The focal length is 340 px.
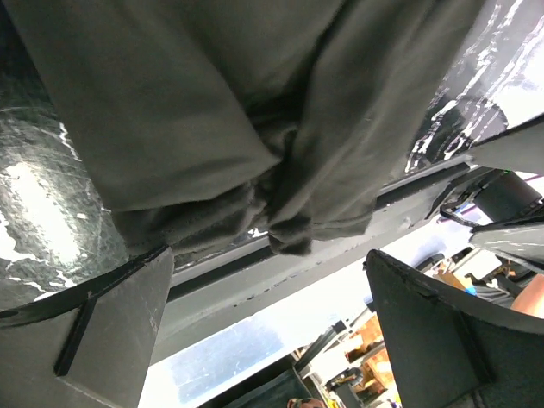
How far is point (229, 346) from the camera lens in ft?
1.435

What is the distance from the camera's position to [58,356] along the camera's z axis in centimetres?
6.8

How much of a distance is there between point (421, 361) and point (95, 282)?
9.8cm

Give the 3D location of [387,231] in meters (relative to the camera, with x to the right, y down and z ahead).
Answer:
(0.143, 0.034, 0.413)

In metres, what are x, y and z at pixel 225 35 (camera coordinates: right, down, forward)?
(-0.016, -0.058, 0.116)

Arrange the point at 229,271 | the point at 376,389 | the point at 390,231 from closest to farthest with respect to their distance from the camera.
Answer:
the point at 229,271, the point at 390,231, the point at 376,389

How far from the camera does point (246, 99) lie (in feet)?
0.449

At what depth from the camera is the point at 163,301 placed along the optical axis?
135mm

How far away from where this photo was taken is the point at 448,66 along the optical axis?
173mm

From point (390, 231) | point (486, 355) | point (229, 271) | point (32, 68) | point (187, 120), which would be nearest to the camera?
point (486, 355)

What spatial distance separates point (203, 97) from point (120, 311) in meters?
0.075

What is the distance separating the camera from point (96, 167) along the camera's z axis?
128mm

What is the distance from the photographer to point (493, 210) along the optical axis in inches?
17.16

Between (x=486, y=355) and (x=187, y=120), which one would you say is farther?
(x=187, y=120)

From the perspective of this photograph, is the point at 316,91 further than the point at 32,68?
Yes

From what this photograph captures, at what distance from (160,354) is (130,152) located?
0.261m

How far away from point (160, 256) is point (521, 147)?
241 millimetres

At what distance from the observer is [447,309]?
8.3 centimetres

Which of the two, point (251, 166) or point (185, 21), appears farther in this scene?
point (251, 166)

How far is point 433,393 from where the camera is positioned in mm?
89

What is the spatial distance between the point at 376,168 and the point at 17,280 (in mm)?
189

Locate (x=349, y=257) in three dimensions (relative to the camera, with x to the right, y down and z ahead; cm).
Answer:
(9.4, 6.5, 40.6)

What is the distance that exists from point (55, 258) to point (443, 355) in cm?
16.5
